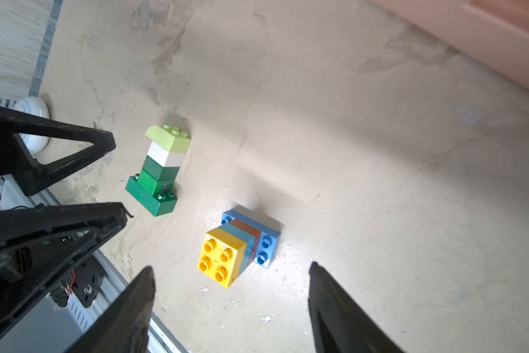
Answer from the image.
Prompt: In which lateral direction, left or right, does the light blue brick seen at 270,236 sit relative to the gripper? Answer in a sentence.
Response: The answer is right.

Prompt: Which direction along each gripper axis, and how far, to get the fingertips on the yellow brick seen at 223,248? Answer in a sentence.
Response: Shift 0.008 meters left, 0.055 meters down and 0.070 meters forward.

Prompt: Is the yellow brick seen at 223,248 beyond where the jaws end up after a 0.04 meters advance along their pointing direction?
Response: yep

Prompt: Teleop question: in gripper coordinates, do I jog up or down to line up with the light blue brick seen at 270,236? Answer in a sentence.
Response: The gripper should go down.

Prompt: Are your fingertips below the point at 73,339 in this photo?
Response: Nope.

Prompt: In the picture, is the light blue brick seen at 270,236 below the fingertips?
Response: Nope.

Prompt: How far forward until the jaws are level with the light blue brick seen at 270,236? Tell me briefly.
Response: Close to 0.106 meters.

